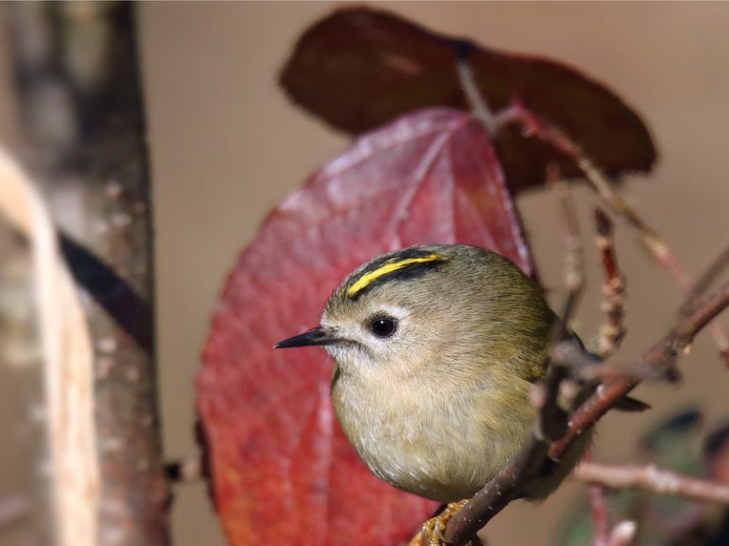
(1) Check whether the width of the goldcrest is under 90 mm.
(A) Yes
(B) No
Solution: (A) Yes
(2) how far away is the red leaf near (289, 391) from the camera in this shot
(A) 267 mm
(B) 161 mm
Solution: (A) 267 mm
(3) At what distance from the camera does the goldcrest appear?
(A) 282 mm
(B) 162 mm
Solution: (A) 282 mm
